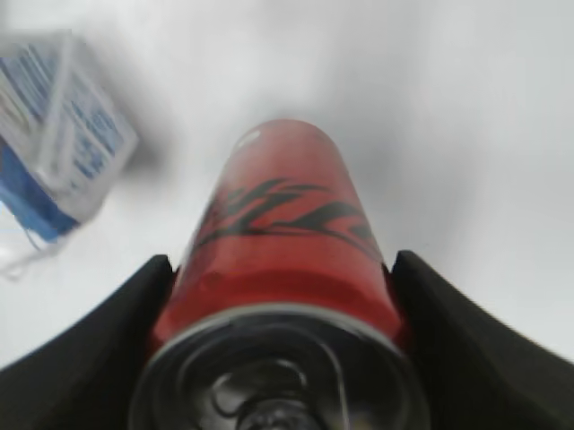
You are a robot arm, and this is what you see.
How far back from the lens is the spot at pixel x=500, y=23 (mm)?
Close to 242 mm.
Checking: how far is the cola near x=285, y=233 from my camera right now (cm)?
Roughly 9.4 cm.
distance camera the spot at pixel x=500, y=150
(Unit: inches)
10.7 in or so.
